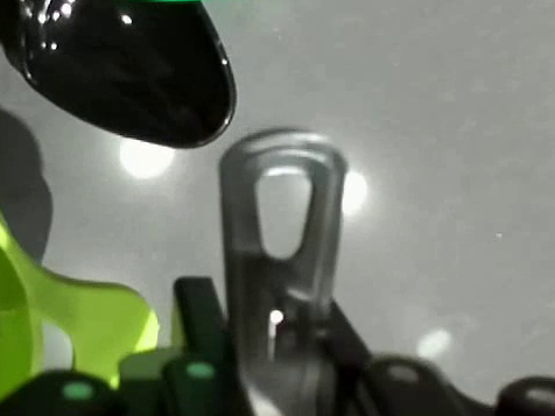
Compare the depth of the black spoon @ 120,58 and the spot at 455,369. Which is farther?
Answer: the spot at 455,369
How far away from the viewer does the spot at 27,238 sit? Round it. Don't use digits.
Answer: twelve inches
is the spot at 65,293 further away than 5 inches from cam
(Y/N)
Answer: Y
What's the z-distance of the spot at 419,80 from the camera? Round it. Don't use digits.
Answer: fourteen inches
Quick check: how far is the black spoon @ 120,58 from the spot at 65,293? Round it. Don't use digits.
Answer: three inches
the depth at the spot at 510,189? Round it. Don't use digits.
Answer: seventeen inches
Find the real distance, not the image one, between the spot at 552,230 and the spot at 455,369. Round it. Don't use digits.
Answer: four inches
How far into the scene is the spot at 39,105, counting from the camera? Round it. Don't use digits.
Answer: eleven inches
